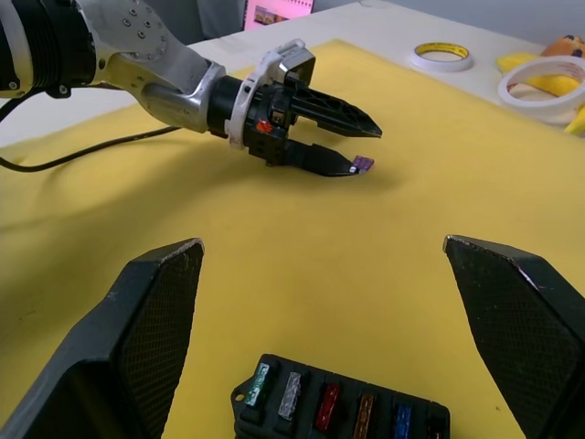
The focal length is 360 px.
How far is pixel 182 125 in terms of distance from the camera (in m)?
0.31

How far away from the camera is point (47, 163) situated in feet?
1.12

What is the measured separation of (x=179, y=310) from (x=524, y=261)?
0.08 meters

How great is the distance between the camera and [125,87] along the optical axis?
28.3cm

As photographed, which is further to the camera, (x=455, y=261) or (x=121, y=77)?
(x=121, y=77)

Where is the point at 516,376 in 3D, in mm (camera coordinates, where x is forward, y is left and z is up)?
(72, -46, -33)

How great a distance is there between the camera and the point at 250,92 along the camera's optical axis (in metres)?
0.28

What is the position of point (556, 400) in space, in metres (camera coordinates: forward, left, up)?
(0.061, -0.045, -0.032)

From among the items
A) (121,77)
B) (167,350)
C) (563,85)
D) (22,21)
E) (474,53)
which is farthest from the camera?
(474,53)

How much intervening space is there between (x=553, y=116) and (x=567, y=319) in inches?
18.37

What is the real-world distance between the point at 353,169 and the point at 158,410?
0.28 m

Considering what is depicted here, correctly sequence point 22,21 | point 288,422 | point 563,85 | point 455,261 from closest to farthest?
point 455,261 < point 288,422 < point 22,21 < point 563,85

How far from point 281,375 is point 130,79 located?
0.786 ft

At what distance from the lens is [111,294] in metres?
0.07

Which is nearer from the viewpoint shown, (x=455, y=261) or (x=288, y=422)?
(x=455, y=261)

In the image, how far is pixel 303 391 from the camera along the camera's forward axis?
167mm

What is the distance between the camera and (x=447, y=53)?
0.59 metres

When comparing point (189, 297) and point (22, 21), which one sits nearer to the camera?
point (189, 297)

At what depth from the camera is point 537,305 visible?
6.6 centimetres

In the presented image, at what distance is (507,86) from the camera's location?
0.47 meters

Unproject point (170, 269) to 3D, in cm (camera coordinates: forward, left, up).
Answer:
(7.8, 2.7, -1.2)
